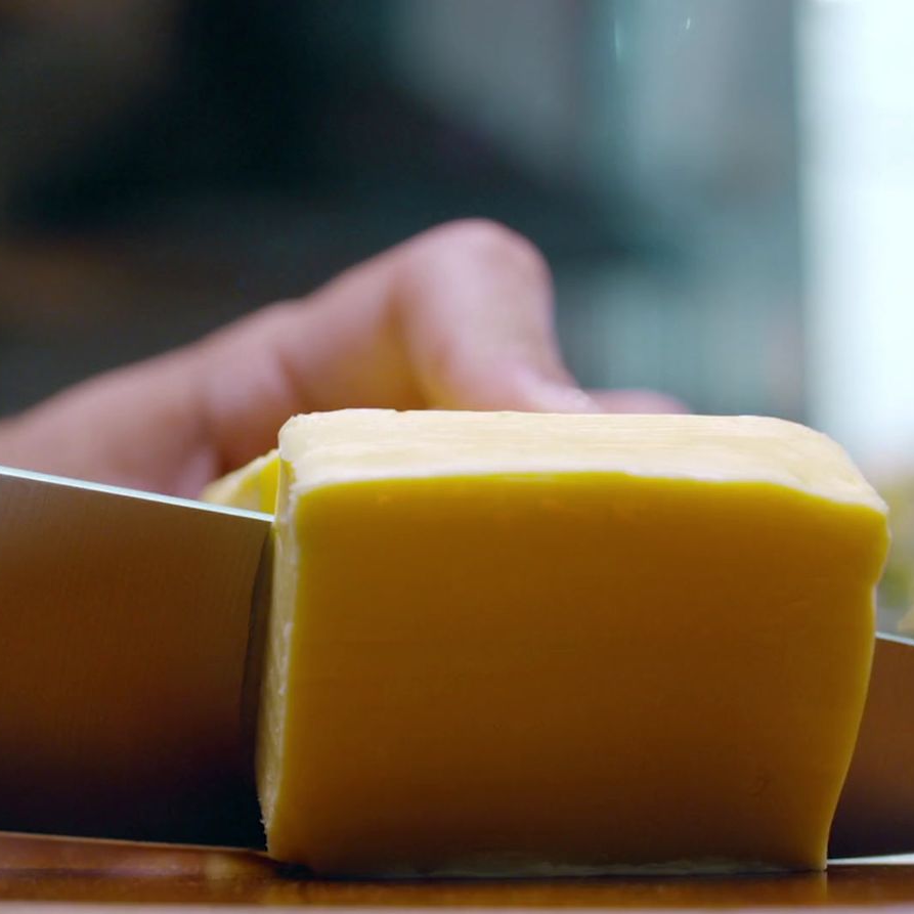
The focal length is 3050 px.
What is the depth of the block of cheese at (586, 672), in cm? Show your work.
Opposite edges: (209, 502), (883, 502)
Actual span ≈ 7.5 cm
Span in pixels = 883 − 209 = 674 px
Distance = focal length × actual span / span in pixels = 3050 × 7.5 / 674 = 33.9 cm
